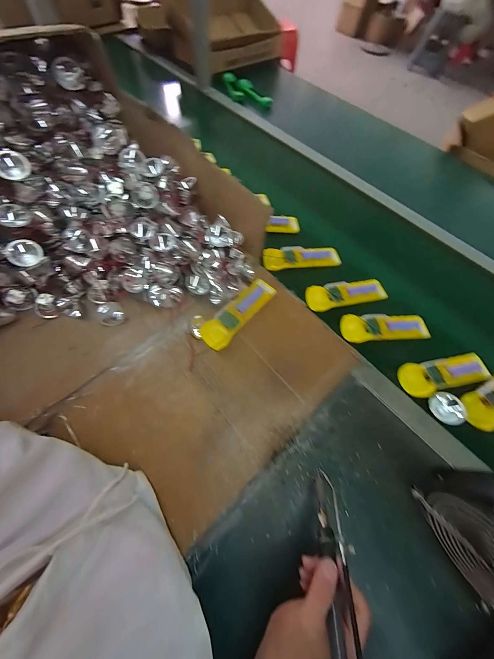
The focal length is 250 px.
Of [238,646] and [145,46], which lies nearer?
[238,646]

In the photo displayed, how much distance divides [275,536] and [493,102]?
1.13m

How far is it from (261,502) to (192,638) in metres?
0.16

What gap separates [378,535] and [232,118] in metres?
1.09

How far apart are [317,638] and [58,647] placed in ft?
0.77

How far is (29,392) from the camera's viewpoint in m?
0.34

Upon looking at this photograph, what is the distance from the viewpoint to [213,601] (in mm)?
312

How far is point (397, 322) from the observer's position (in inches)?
18.45

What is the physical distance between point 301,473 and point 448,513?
0.560 feet

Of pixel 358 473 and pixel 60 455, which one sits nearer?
pixel 60 455

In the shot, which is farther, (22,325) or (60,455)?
(22,325)

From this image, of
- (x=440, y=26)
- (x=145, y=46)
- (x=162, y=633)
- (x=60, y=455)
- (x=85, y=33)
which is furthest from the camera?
(x=440, y=26)

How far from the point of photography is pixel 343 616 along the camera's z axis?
0.28 metres

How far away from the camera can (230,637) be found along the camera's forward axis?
303mm

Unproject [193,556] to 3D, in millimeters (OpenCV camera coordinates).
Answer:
(-68, 278, 331)

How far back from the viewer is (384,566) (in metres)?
0.35

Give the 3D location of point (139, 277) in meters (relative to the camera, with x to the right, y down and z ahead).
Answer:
(-0.181, -0.090, 0.411)

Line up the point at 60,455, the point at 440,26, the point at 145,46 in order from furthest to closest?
the point at 440,26
the point at 145,46
the point at 60,455

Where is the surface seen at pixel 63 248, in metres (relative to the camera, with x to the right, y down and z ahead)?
(-0.310, -0.139, 0.404)

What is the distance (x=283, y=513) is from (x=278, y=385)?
0.548 ft

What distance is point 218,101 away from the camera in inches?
29.92

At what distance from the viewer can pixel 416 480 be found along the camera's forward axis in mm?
382

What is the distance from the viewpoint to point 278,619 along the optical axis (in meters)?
0.30
